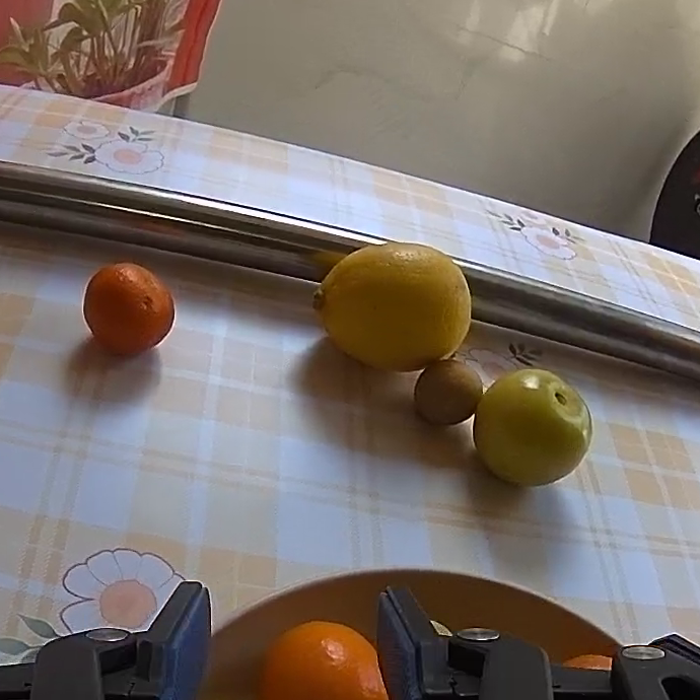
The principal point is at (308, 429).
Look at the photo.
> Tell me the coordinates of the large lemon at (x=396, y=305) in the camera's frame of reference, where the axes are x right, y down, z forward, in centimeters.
(4.2, -4.6, 29.6)
